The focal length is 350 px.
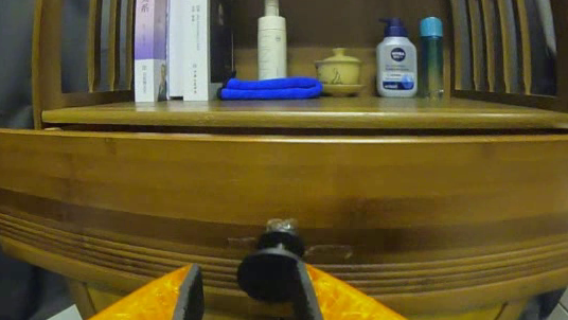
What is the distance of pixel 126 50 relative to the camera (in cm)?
45.4

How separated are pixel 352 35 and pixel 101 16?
421 mm

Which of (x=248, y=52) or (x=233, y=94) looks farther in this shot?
(x=248, y=52)

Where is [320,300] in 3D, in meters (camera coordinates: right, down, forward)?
(0.014, 0.059, 0.117)

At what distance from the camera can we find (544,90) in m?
0.321

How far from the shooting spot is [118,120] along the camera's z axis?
0.957 feet

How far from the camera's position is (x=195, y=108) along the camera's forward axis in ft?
1.070

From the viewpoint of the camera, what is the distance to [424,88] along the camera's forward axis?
0.517m

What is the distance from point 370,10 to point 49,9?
0.519 meters

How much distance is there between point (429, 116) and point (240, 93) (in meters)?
0.267

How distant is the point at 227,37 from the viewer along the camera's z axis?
0.539 metres

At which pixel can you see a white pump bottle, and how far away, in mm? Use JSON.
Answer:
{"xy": [271, 35], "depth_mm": 494}

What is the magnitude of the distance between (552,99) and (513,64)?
4.50 inches

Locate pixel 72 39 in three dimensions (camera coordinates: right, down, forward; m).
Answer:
(-0.598, -0.384, 0.798)

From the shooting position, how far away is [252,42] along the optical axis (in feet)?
1.953

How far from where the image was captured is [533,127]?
255mm

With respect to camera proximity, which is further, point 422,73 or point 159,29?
point 422,73

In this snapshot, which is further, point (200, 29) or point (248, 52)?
point (248, 52)
